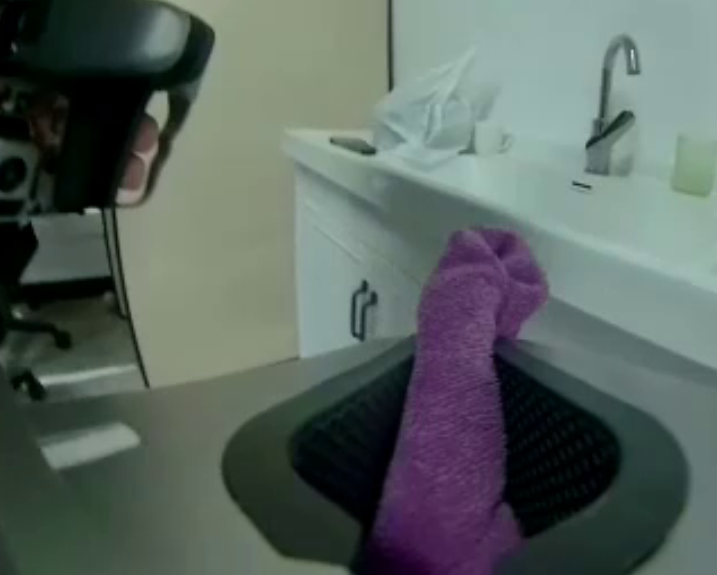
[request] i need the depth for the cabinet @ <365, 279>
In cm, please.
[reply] 59.0
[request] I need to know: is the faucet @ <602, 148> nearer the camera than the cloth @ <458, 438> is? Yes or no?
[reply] No
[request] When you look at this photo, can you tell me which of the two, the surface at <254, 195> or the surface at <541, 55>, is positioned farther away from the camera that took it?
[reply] surface at <254, 195>
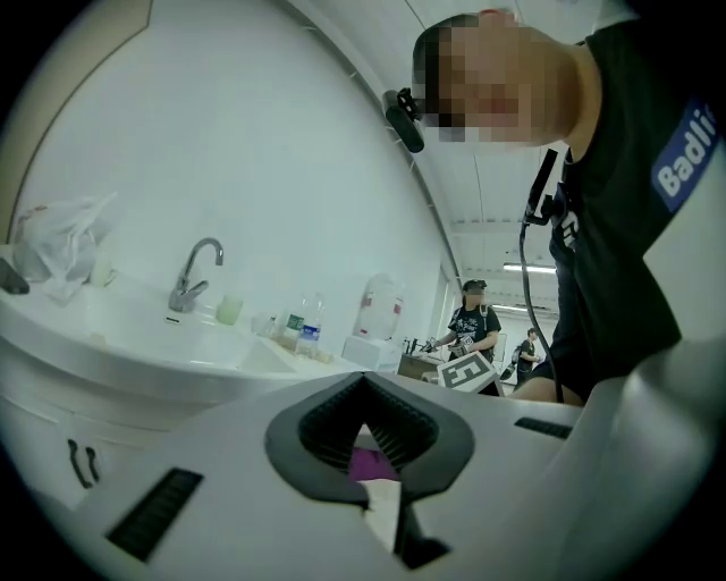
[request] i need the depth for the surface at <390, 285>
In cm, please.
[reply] 116.8
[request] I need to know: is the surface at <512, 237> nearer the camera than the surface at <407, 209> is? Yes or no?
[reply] No
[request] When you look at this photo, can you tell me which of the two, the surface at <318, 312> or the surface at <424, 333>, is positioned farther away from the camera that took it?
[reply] surface at <424, 333>
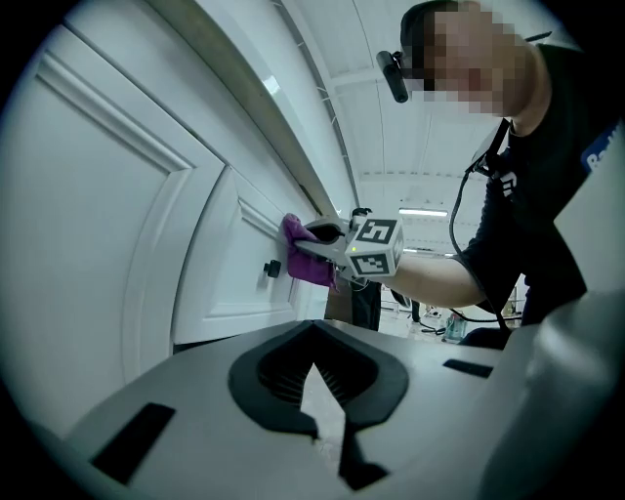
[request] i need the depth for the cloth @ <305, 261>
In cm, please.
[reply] 29.7
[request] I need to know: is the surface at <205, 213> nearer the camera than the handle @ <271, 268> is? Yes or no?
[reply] Yes
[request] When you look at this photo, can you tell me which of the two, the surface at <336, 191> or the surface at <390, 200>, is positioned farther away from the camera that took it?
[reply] surface at <390, 200>
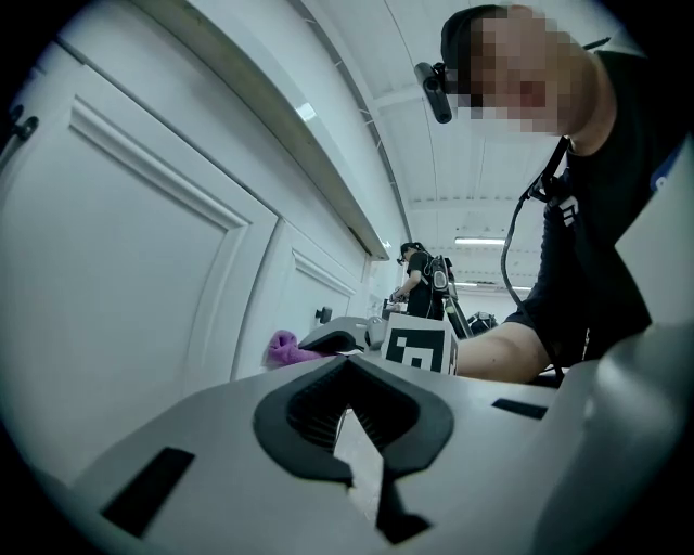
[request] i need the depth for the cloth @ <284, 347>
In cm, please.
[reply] 19.2
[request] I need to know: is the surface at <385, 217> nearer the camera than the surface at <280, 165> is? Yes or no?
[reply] No
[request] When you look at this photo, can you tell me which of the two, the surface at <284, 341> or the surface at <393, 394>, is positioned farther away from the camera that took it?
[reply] surface at <284, 341>
